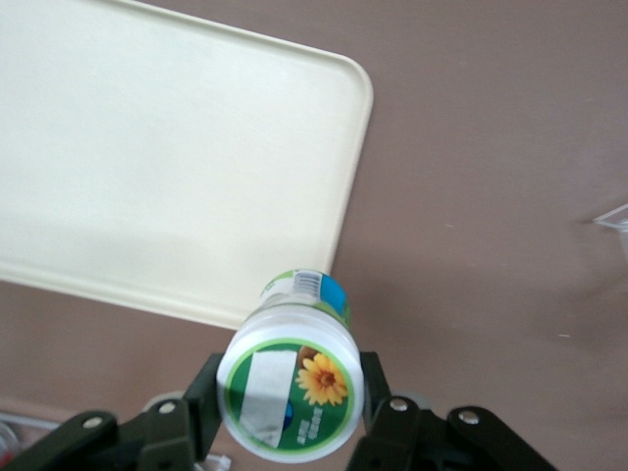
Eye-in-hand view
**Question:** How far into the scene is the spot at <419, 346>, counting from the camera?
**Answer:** 39.2 cm.

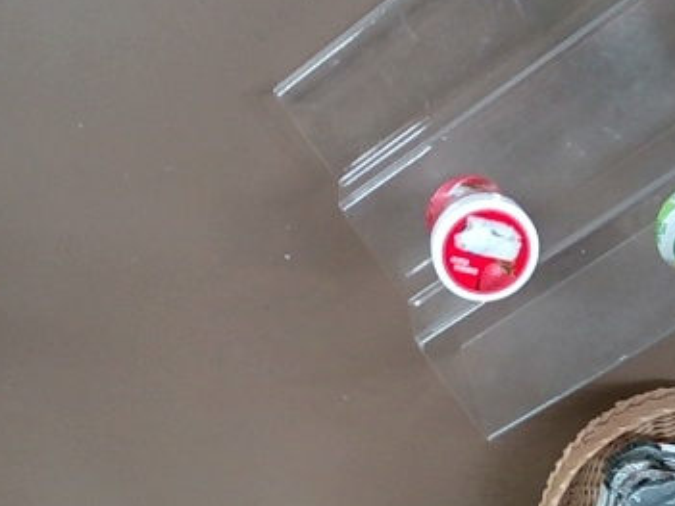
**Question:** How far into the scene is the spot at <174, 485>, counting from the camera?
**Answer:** 62.2 cm.

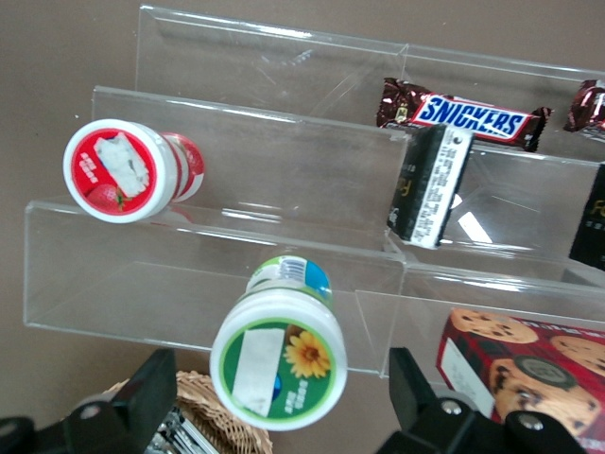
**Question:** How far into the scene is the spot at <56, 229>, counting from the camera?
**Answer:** 21.7 cm.

